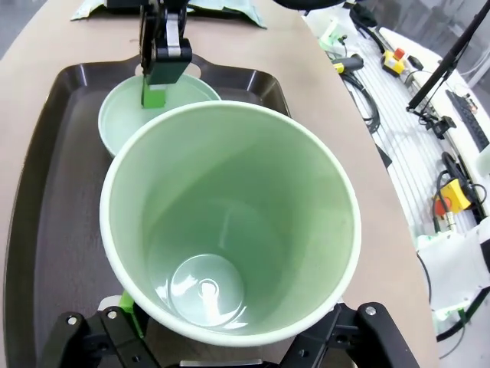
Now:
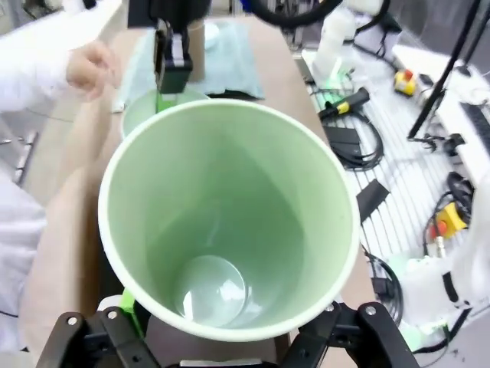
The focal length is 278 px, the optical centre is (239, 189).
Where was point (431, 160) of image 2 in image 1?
[423, 138]
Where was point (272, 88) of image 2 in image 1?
[274, 22]
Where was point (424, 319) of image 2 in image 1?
[446, 300]
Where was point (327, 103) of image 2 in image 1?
hidden
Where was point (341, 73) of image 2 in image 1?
[333, 37]
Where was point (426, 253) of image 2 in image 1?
[437, 228]
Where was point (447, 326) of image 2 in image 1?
[463, 309]
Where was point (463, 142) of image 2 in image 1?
[454, 125]
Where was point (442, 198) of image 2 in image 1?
[440, 176]
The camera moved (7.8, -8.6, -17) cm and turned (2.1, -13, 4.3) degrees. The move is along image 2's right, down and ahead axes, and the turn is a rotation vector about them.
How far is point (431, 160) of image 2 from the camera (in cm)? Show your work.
Match in image 1: (423, 138)
Lens distortion: too large to triangulate
Depth by eye ≈ 73.7 cm
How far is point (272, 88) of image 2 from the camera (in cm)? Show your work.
Match in image 1: (274, 22)
Lens distortion: too large to triangulate
Depth by eye ≈ 66.2 cm
